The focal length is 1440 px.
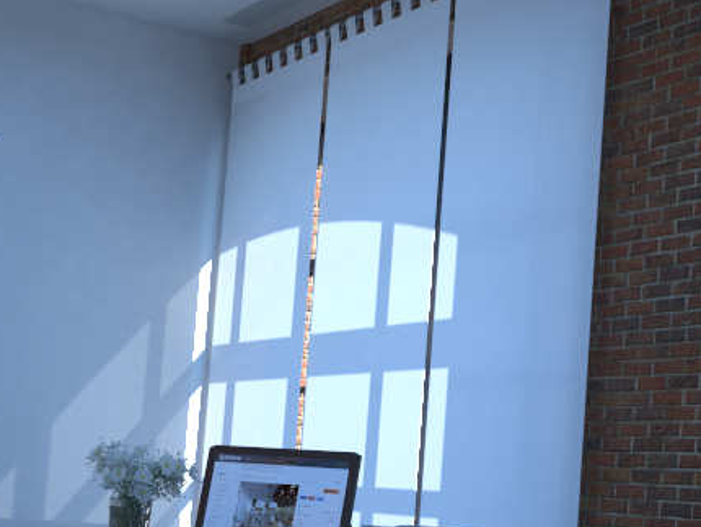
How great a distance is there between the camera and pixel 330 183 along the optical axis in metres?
8.53

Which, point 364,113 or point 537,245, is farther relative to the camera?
point 364,113

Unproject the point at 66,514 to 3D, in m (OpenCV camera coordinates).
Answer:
(-1.79, 1.58, 9.00)

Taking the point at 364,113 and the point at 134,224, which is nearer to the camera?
the point at 364,113

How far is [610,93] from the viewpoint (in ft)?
21.7

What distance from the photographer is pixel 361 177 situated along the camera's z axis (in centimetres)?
824

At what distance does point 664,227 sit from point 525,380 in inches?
39.9

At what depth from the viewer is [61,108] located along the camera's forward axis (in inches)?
365

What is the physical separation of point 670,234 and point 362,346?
230 centimetres

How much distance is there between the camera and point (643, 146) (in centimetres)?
637

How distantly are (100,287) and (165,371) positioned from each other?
691mm

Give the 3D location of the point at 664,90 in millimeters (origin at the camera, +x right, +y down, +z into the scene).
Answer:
(1358, -743, 6313)

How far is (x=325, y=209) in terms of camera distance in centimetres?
852

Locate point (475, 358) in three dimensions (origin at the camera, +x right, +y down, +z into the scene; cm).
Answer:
(61, 46, 705)

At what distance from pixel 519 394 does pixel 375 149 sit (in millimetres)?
2004

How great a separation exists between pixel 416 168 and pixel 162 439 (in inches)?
111

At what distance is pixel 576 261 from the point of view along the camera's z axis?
21.4ft

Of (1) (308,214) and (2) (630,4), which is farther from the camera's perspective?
(1) (308,214)

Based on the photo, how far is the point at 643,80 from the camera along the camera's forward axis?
6.44 m

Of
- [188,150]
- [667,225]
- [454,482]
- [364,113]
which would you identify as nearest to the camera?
[667,225]

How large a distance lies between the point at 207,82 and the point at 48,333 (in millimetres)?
2047

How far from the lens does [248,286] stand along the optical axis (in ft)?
30.2

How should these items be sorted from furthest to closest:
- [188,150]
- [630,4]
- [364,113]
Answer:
[188,150] > [364,113] > [630,4]
